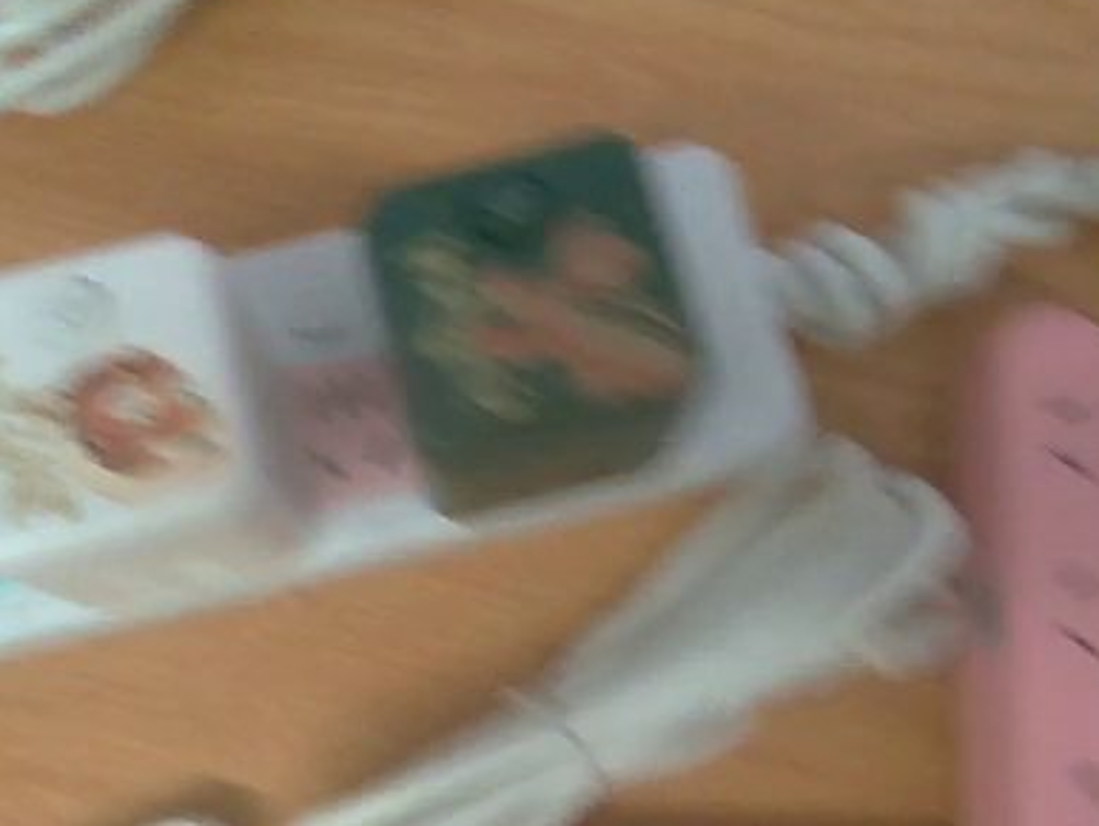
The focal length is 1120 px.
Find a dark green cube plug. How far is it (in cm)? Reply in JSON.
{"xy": [530, 314], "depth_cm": 20.2}
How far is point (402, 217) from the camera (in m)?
0.207
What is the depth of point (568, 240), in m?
0.204
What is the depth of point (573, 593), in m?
0.282
